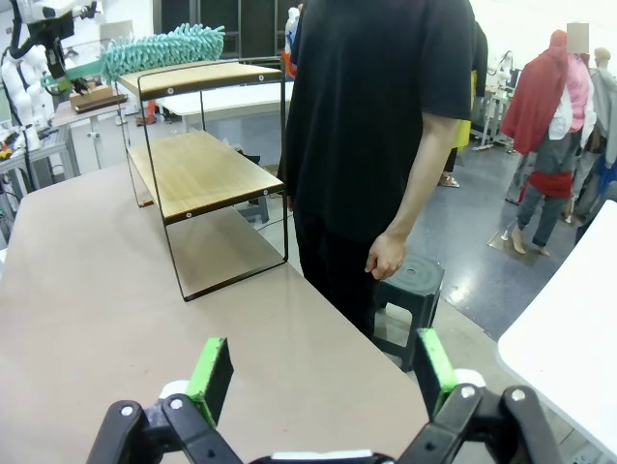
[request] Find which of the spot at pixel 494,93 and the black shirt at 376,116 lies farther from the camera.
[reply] The spot at pixel 494,93
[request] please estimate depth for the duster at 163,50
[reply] Approximately 64.2 centimeters
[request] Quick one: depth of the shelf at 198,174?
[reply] Approximately 59.6 centimeters
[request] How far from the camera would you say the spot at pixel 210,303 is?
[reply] Approximately 55.3 centimeters
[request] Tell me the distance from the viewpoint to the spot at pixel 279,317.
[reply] Approximately 53.5 centimeters
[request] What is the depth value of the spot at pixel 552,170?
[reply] Approximately 180.2 centimeters
